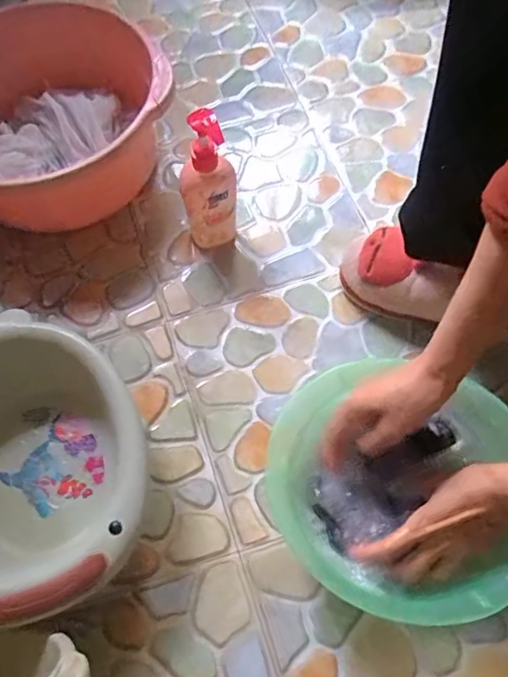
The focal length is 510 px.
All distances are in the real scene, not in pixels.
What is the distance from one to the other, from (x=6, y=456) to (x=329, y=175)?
57.1 cm

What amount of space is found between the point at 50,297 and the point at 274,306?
0.955ft

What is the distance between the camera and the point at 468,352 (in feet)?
1.387

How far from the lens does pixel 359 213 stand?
735mm

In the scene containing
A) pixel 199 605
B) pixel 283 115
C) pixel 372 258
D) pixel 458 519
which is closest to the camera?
pixel 458 519

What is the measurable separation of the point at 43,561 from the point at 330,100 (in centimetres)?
75.1

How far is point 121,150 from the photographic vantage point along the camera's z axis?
2.048ft

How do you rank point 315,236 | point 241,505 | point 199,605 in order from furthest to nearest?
point 315,236
point 241,505
point 199,605

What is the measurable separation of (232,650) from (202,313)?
1.265 feet

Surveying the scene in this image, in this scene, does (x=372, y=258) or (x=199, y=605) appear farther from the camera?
(x=372, y=258)

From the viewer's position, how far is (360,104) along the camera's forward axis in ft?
2.715

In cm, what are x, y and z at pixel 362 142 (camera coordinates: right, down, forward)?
(15.7, -28.5, 79.3)

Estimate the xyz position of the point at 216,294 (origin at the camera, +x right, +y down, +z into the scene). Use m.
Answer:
(-0.051, -0.055, 0.670)

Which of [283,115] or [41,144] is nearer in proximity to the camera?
[41,144]

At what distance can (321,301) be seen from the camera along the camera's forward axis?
2.187 feet

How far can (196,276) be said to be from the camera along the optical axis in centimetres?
68.5

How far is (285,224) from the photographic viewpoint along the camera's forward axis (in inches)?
28.78

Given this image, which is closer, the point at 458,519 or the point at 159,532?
the point at 458,519

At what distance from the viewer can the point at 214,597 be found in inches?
19.73

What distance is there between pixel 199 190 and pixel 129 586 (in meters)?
0.442

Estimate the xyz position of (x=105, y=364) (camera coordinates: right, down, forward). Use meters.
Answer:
(-0.159, 0.030, 0.538)

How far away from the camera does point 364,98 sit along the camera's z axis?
32.87 inches

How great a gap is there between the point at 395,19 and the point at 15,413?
0.867 meters
